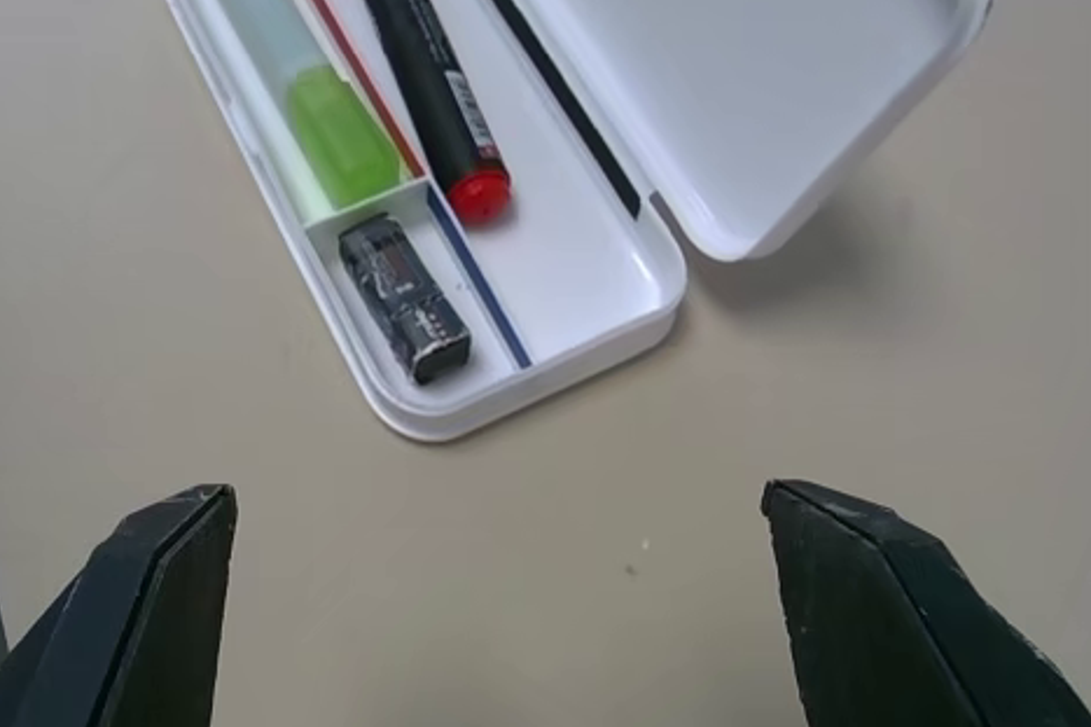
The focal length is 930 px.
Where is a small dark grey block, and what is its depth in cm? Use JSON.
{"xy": [405, 300], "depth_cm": 23.4}
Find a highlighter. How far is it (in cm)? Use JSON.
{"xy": [279, 57], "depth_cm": 26.1}
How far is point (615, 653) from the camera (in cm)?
21.5
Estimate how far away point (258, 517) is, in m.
0.226
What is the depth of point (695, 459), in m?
0.230
